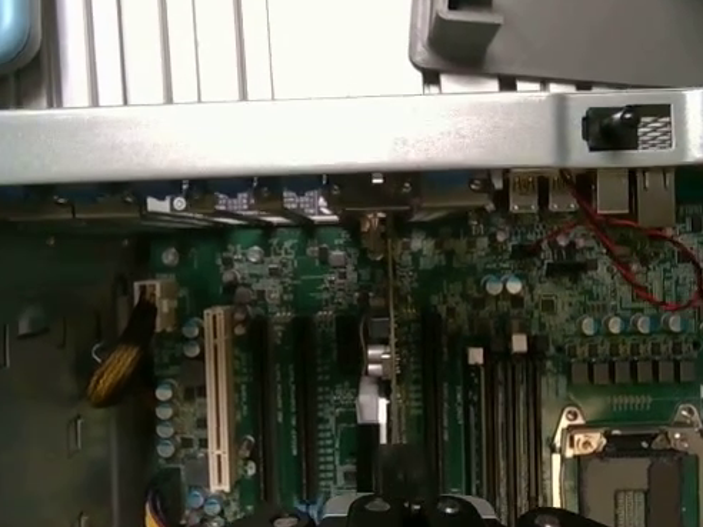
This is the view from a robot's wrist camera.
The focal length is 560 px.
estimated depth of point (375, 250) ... 26.9 cm.
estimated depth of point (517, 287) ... 26.6 cm.
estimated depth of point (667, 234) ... 26.6 cm.
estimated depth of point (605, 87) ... 28.5 cm.
